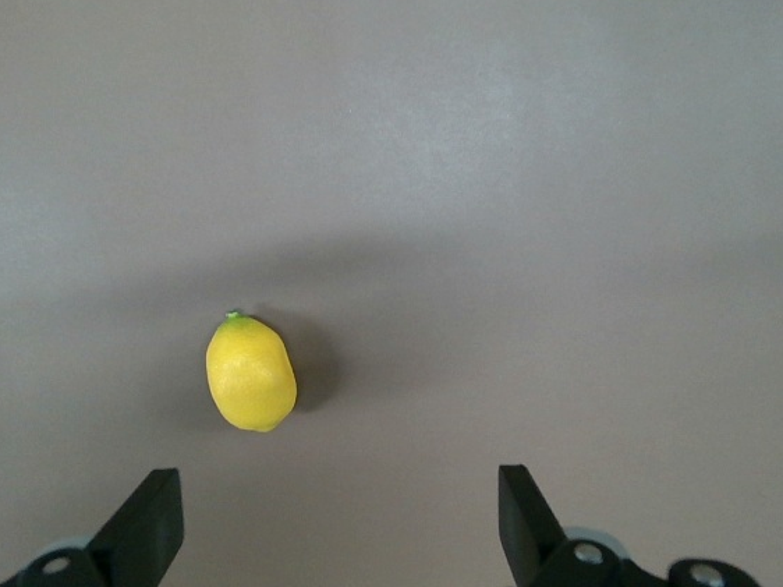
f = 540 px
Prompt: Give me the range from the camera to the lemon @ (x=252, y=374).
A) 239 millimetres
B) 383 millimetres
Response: B

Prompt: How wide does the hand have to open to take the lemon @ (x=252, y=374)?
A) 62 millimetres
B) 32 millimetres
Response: A

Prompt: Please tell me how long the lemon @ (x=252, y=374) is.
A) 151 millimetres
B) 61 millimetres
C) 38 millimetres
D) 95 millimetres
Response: D

